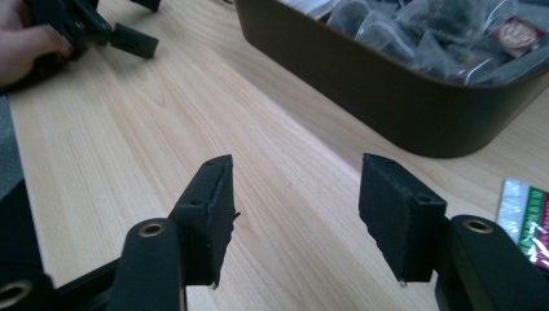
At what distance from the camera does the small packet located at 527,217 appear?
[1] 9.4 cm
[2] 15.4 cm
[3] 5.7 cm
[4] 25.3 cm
[2]
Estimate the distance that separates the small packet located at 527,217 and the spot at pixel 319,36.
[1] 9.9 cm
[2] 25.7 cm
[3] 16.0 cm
[3]
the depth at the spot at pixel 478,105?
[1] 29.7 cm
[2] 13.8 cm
[2]
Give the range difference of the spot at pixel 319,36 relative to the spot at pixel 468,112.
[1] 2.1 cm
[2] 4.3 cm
[2]
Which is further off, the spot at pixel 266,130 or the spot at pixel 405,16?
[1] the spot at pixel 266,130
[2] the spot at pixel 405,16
[1]
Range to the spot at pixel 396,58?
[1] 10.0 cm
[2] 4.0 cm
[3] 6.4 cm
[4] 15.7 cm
[4]
